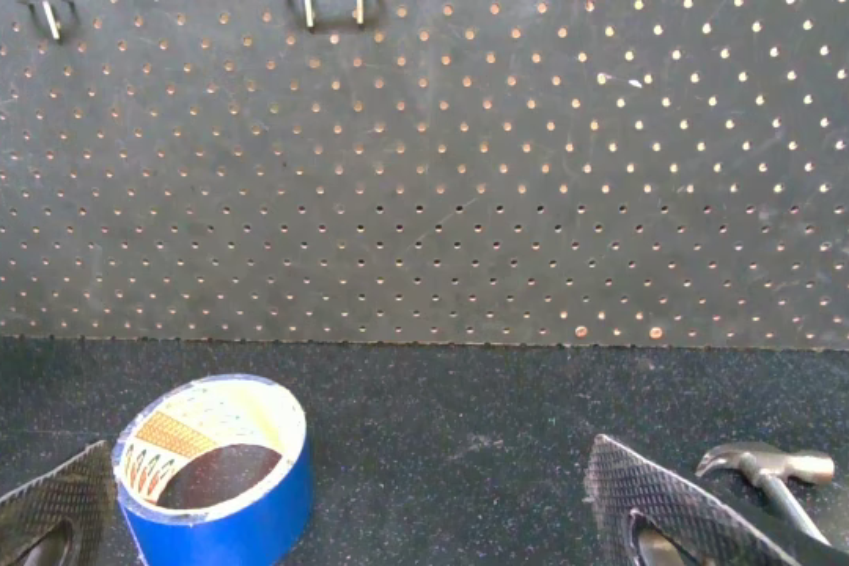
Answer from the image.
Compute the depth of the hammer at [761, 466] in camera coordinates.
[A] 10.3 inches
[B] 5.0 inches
A
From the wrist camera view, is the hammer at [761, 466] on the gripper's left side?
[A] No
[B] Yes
A
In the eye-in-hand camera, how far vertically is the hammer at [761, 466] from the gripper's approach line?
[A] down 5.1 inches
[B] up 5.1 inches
A
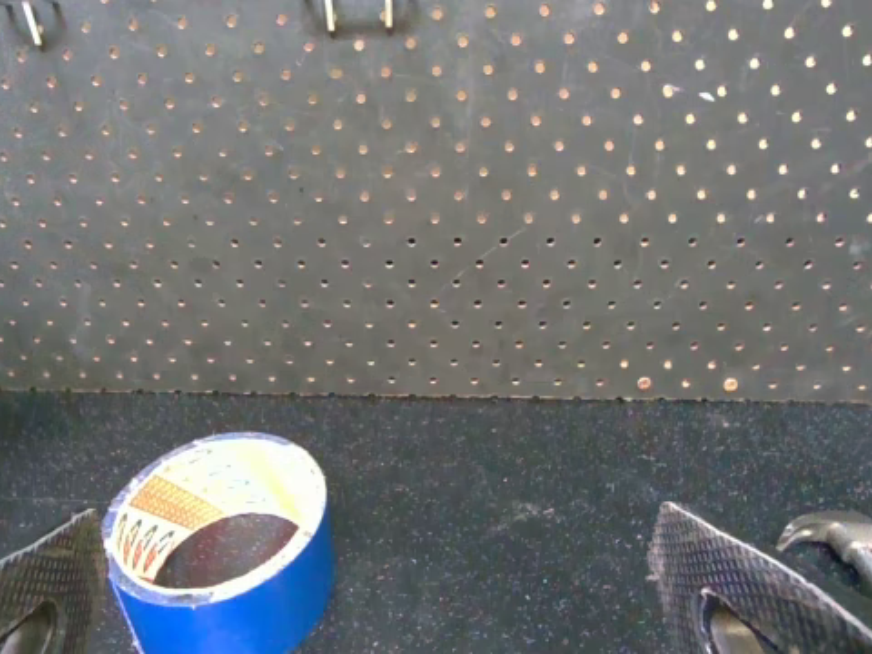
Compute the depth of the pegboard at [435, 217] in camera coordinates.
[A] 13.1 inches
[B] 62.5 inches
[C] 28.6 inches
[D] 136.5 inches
A
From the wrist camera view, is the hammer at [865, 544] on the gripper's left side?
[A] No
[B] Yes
A
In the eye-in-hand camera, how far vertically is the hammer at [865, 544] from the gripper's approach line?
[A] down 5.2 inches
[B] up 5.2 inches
A
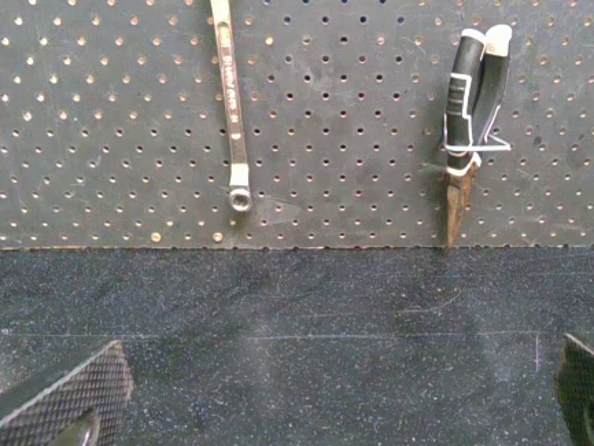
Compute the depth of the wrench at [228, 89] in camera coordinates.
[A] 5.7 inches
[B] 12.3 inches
B
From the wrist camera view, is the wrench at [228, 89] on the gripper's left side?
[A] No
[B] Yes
B
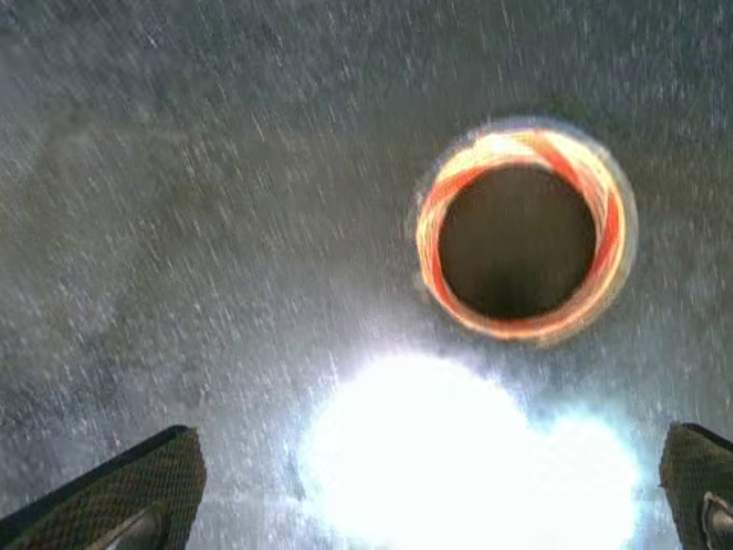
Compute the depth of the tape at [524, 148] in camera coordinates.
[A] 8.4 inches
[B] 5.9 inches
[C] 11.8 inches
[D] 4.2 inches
A
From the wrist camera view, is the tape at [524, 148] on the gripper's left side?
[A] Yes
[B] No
B
